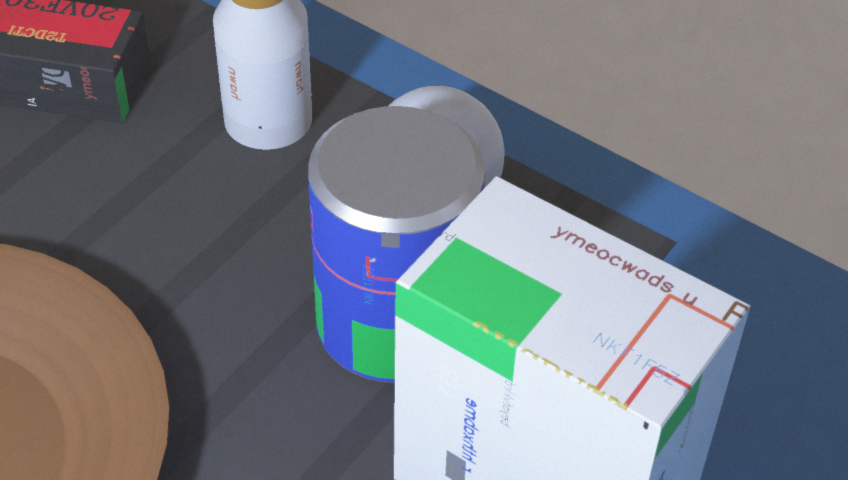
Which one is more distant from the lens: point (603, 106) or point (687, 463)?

point (603, 106)

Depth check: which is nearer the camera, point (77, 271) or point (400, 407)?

point (400, 407)

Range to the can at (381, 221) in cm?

60.2

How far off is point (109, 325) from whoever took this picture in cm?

67.6

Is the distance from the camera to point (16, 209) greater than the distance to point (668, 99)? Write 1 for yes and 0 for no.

0

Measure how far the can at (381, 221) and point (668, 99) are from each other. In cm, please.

153.0

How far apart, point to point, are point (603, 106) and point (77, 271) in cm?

144.7

